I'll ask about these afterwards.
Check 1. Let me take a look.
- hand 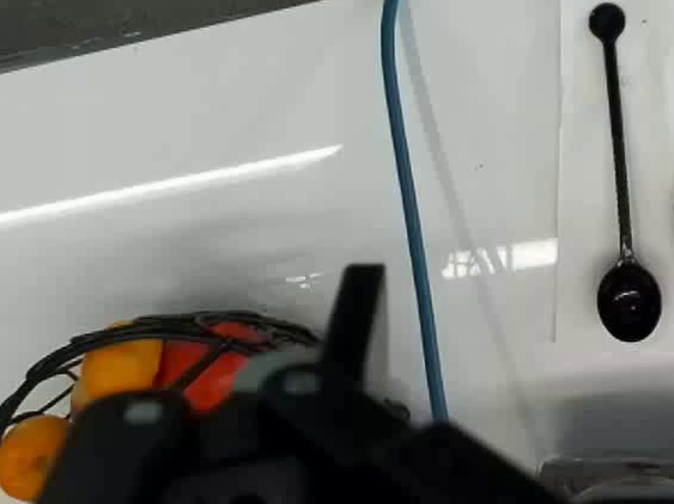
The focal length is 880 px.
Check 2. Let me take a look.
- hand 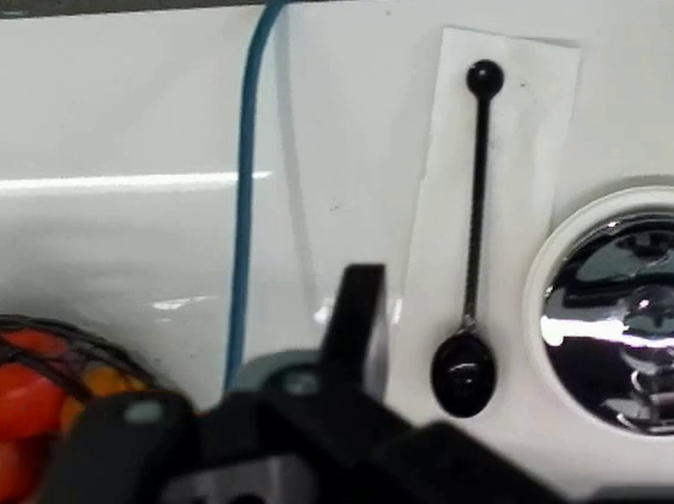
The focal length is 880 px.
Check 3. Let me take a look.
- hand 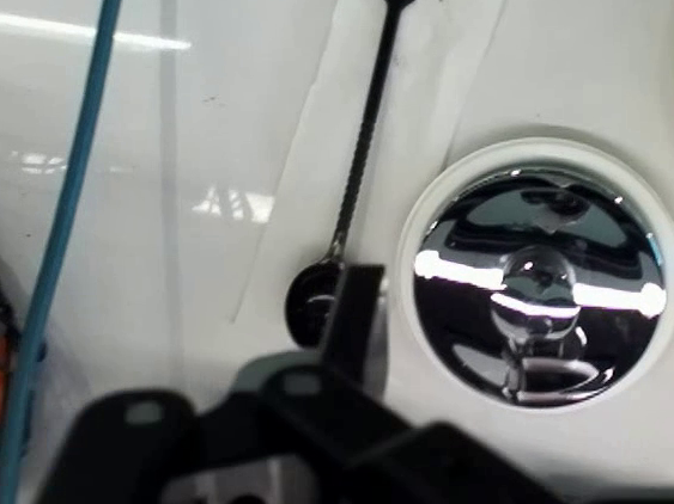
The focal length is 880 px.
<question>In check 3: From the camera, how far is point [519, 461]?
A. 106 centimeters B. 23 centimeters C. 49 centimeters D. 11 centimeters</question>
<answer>C. 49 centimeters</answer>
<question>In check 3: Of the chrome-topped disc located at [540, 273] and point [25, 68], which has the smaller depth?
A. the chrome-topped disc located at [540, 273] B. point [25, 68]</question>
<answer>A. the chrome-topped disc located at [540, 273]</answer>
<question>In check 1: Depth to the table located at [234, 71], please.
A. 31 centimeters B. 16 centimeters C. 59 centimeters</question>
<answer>C. 59 centimeters</answer>
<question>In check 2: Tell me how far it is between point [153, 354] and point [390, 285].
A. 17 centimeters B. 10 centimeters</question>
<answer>A. 17 centimeters</answer>
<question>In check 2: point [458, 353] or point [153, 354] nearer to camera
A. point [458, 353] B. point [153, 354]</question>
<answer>A. point [458, 353]</answer>
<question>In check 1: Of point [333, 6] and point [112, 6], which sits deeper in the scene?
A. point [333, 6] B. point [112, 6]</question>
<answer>B. point [112, 6]</answer>
